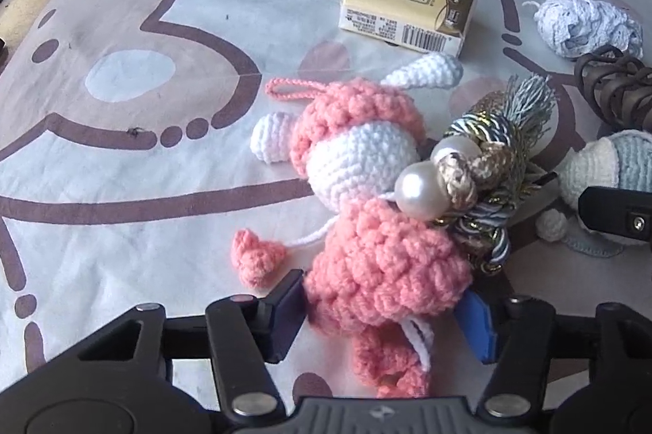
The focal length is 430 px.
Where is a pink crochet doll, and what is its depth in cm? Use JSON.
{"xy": [386, 270], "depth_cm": 12.2}
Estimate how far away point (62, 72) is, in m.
0.218
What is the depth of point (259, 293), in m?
0.164
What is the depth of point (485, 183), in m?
0.134
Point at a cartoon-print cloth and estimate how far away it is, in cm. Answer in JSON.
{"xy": [105, 179], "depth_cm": 18.1}
